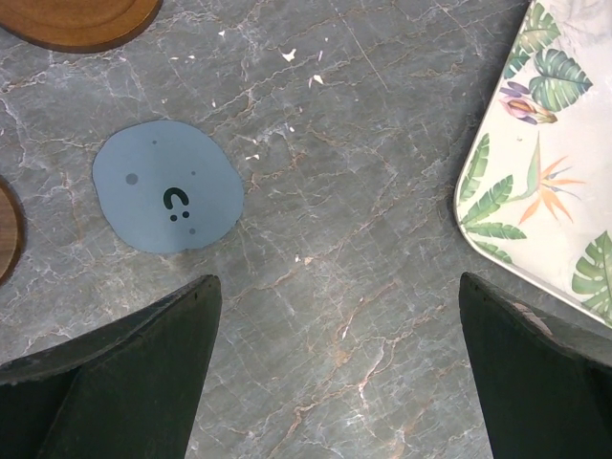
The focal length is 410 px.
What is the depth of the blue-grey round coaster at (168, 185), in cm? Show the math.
Real size ≈ 8.1 cm
Opposite edges: (100, 205), (233, 168)
Size in the image = sqrt((233 - 100)^2 + (205 - 168)^2) = 138 px
Depth = focal length * real size / size in the image = 410 * 8.1 / 138 = 24.1 cm
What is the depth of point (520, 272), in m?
0.340
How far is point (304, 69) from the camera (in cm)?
29.0
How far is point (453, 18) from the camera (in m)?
0.332
